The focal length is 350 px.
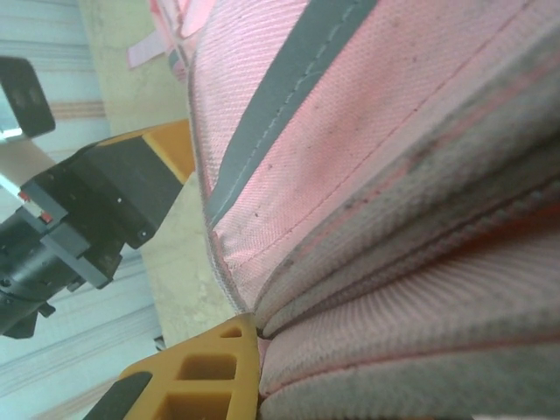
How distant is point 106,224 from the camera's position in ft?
0.666

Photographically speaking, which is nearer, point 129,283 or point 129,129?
point 129,129

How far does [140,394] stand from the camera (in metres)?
0.057

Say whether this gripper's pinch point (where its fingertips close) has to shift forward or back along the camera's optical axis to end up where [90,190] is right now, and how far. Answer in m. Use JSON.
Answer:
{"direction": "forward", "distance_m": 0.108}

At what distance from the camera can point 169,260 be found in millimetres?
538

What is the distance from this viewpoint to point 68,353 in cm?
61.7

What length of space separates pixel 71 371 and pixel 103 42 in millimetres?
573

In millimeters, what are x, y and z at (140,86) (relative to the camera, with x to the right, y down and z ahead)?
(-188, -167, 470)

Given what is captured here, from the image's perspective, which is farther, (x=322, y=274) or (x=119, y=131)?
(x=119, y=131)

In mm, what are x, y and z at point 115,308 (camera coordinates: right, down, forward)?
(-317, 197, 670)

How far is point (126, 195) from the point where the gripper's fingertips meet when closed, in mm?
147

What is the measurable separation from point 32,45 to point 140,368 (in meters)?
0.735

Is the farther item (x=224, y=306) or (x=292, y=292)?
(x=224, y=306)

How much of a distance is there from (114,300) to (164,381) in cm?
69.4

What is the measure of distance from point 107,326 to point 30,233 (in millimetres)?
542

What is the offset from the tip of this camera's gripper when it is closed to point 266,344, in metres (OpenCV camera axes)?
(-0.003, -0.004, -0.019)

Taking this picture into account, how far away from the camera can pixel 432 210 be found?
5.2 cm

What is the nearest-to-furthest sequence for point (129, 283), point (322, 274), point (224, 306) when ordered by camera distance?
point (322, 274) → point (224, 306) → point (129, 283)

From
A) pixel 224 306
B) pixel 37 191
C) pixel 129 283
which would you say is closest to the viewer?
pixel 37 191

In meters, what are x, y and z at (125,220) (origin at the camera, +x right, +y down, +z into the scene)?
(-0.093, 0.008, 0.211)

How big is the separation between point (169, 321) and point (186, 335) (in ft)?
0.223

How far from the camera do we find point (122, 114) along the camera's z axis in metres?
0.546

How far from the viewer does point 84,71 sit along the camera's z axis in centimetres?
64.5

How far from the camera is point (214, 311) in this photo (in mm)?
454

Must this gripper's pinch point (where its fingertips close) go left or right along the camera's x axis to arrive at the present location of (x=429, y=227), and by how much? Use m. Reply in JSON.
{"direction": "right", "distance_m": 0.023}

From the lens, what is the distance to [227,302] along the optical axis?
16.58 inches

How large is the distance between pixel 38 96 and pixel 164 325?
1.699ft
